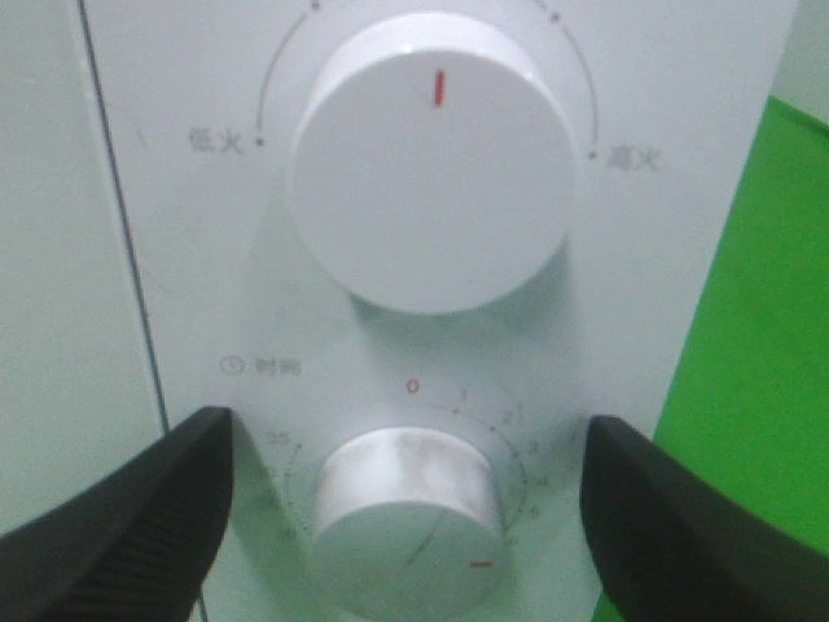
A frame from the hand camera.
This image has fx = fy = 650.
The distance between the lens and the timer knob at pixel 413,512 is 0.113 m.
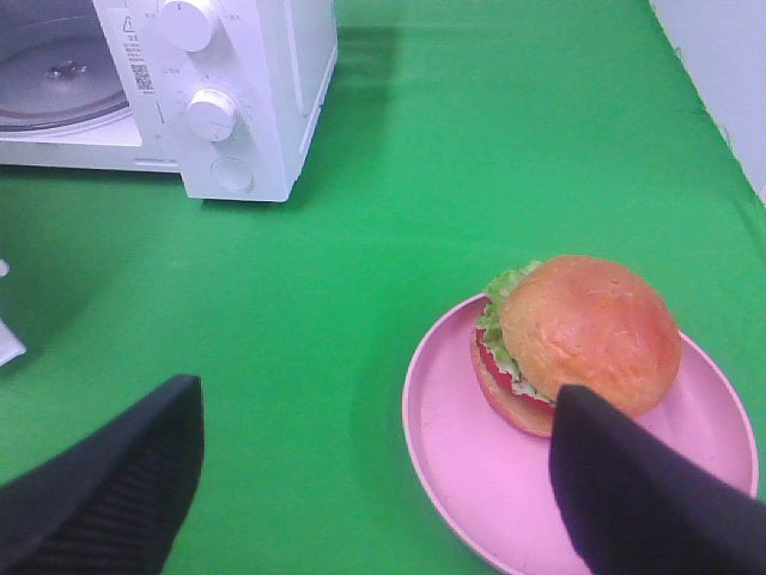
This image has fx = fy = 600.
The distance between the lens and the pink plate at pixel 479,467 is 0.362 m.
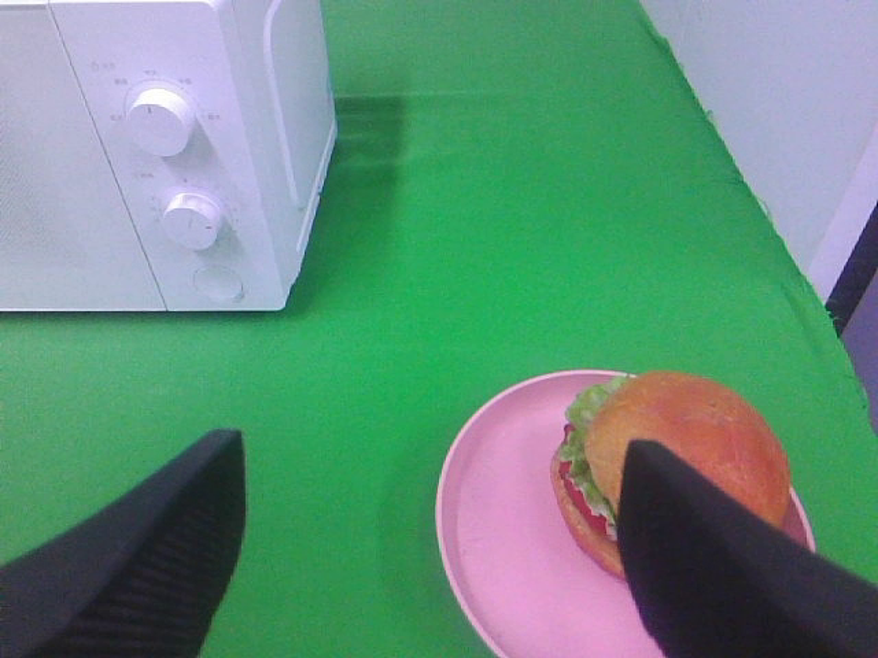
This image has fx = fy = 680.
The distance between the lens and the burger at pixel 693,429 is 0.341 m.
